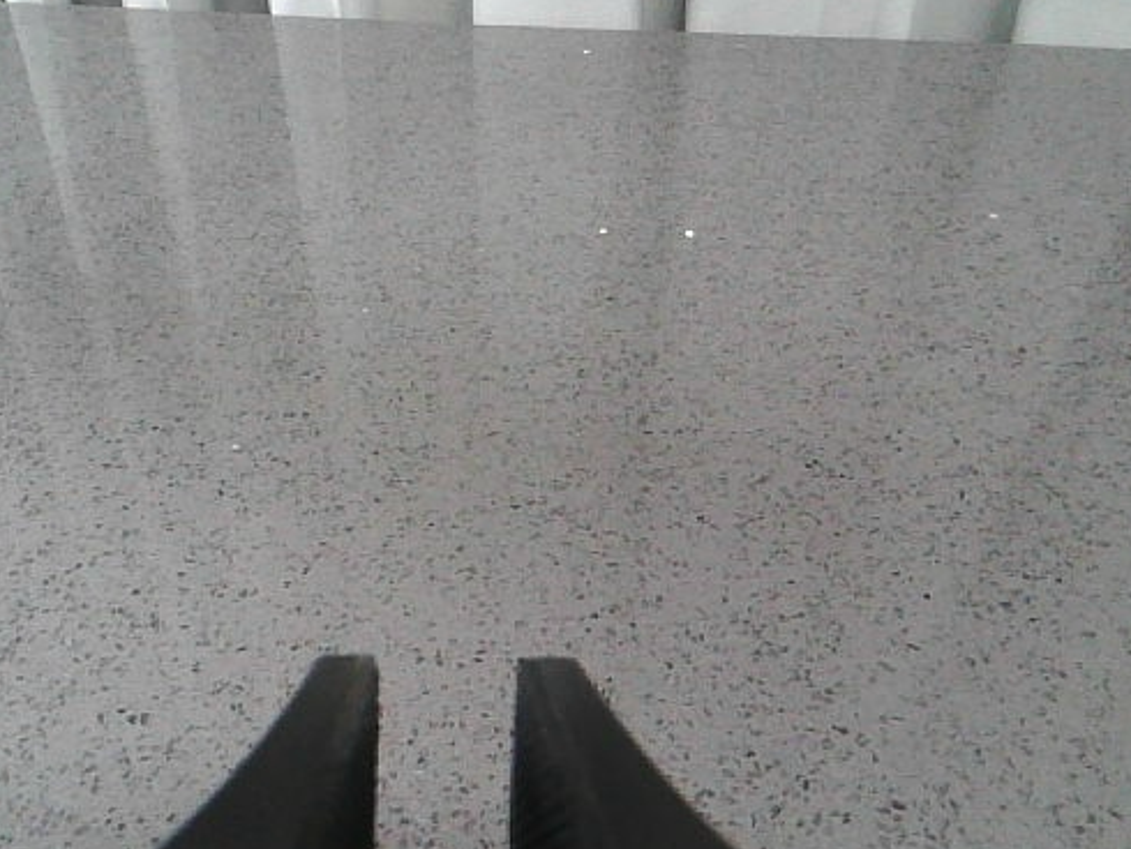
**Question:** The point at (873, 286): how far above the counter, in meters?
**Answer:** 0.000 meters

